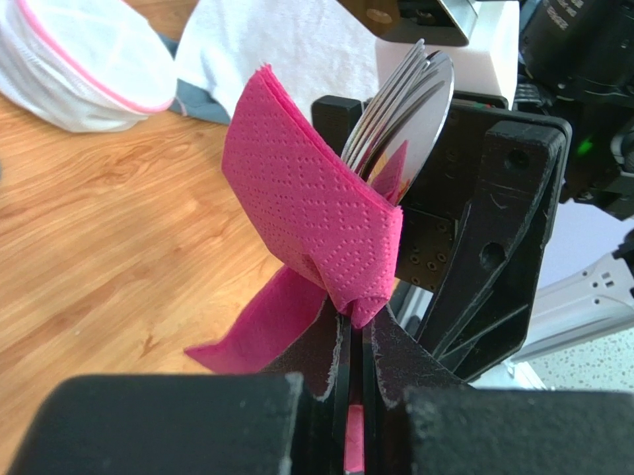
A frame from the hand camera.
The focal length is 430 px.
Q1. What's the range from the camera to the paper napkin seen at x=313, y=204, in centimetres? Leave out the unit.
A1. 10.7

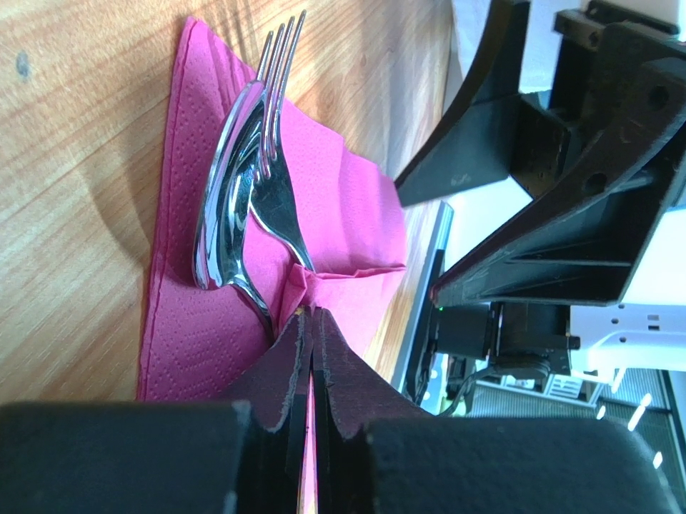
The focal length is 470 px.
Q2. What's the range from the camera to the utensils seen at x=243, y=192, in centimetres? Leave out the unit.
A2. 10.7

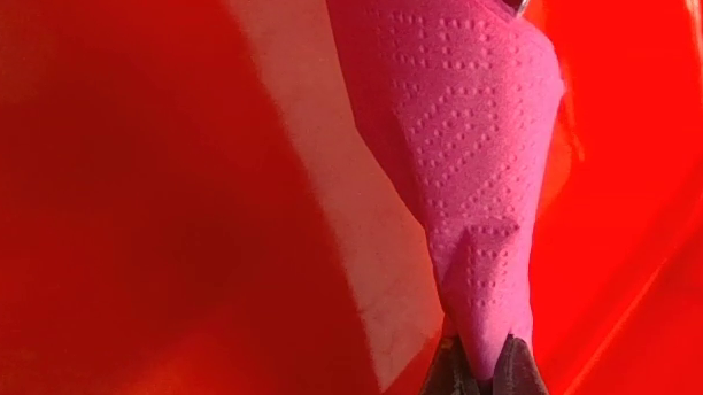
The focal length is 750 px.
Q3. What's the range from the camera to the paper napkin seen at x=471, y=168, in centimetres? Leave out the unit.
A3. 10.8

